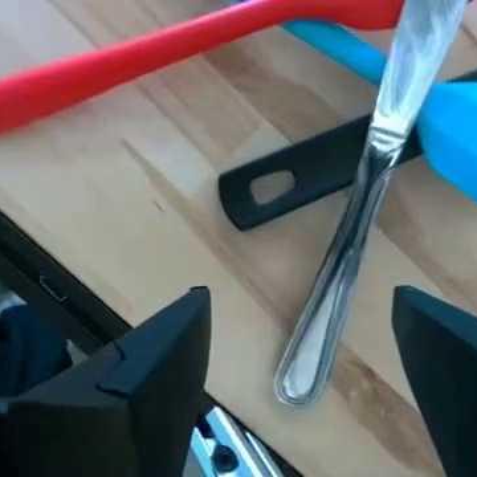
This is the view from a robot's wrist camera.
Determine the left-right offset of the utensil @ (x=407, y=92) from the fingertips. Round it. 3 cm right
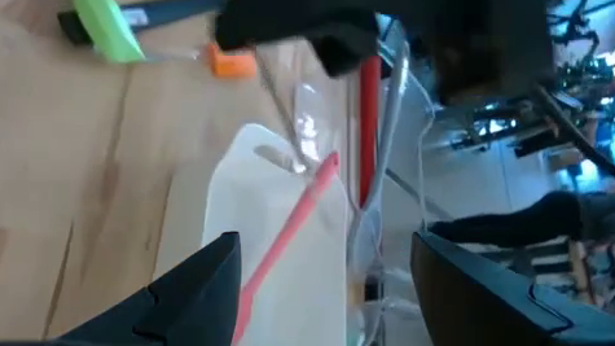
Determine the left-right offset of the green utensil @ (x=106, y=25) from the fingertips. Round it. 15 cm left
